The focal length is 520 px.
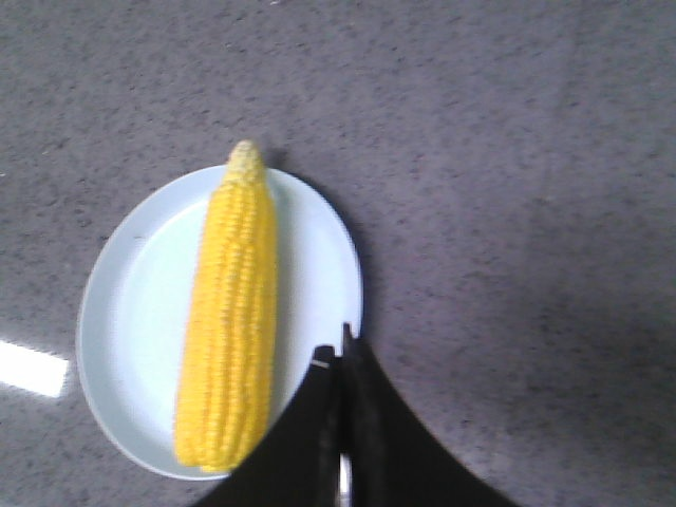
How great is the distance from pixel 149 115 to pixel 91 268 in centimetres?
11.9

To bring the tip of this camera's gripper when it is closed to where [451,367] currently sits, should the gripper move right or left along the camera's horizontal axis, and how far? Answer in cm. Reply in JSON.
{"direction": "right", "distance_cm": 6.1}

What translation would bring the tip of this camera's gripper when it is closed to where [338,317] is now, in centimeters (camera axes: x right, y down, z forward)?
(-0.1, 1.2, 18.6)

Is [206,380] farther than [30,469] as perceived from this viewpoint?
No

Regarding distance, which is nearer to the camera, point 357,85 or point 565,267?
point 565,267

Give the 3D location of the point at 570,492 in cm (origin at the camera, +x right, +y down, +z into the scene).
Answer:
(11.5, 12.2, 25.6)

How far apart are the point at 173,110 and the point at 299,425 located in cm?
34.5

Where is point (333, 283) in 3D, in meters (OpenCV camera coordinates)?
(-0.001, 0.025, 0.307)

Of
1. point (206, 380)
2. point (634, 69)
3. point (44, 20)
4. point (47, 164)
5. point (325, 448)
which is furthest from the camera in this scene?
point (44, 20)

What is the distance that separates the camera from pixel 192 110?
377mm

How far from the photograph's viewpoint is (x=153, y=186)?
37.0cm

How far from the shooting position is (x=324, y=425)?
8.1cm

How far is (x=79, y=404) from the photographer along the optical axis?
34.3 centimetres

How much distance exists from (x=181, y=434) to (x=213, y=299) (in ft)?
0.24

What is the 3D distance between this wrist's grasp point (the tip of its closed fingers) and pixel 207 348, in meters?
0.18

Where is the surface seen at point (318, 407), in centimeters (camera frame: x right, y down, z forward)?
(-0.3, 2.7, 8.5)

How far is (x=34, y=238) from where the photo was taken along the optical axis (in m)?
0.39

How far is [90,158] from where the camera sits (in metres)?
0.39

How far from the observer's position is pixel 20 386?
359 mm

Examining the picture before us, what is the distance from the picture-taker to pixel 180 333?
332 mm

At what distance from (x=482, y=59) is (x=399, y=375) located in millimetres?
199

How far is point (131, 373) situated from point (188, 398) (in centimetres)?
7.6

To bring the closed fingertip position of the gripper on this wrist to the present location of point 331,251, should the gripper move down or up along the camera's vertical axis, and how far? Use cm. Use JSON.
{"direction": "up", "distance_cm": 2.6}

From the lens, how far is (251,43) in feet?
1.24

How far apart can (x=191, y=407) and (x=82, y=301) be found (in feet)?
0.39

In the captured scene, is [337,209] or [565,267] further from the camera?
[337,209]

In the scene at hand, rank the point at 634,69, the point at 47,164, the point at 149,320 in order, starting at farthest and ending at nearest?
the point at 47,164 > the point at 149,320 > the point at 634,69
